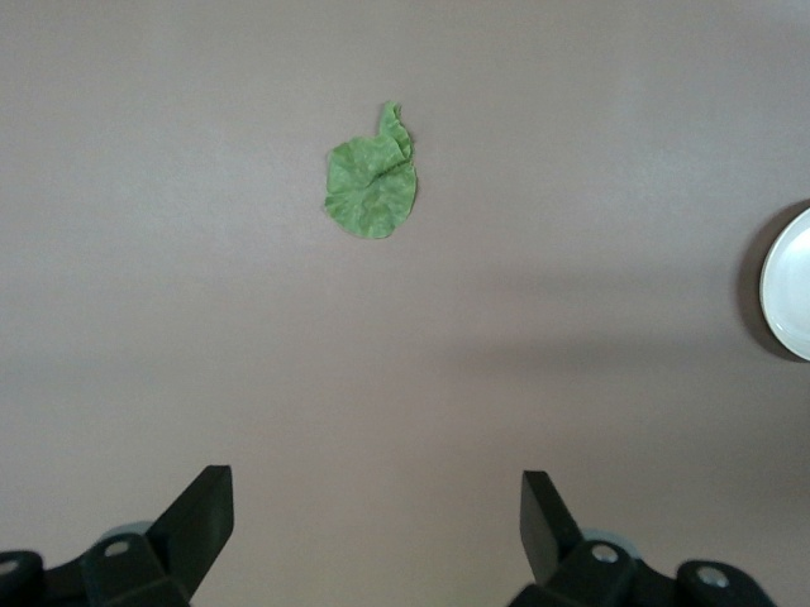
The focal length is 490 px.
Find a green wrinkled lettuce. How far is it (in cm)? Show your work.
Pixel: (371, 187)
Edges: (327, 170), (414, 170)
Size in the image = 414 - 327 = 87 px
Real size: about 10.0 cm
Depth = focal length * real size / size in the image = 490 * 10.0 / 87 = 56.3 cm
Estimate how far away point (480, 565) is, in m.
0.64
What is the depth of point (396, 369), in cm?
59.8
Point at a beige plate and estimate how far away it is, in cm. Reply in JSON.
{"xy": [791, 283], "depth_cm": 56.5}
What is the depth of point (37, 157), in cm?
56.0
